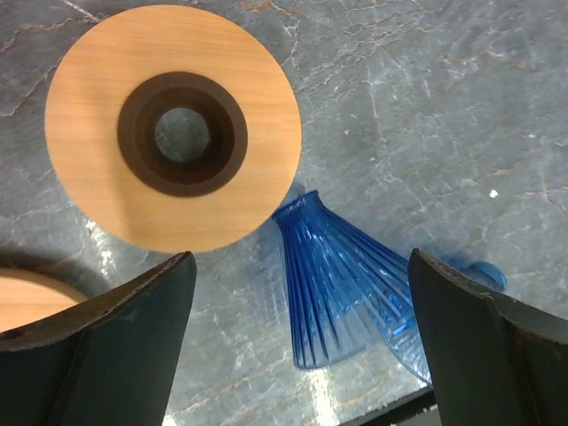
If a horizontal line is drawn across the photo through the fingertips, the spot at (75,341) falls below it.
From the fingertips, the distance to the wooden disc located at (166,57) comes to 11.5 centimetres.
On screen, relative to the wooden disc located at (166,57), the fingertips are lower.
